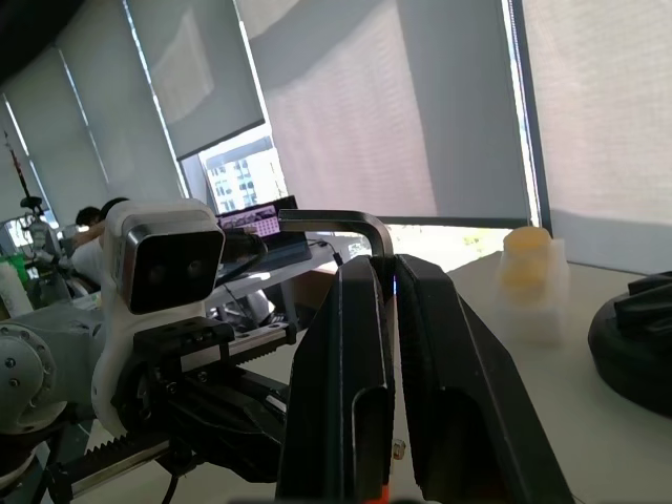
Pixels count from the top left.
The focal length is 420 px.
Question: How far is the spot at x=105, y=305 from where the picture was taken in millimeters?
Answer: 194 mm.

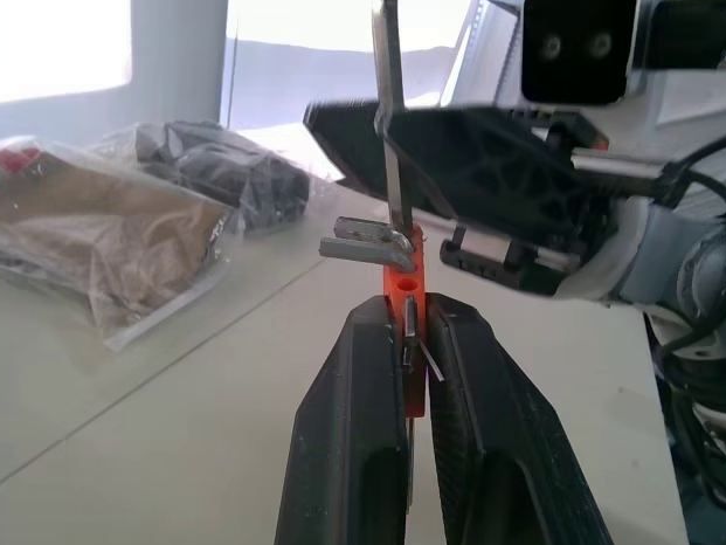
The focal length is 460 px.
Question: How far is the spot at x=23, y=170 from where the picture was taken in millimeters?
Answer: 434 mm.

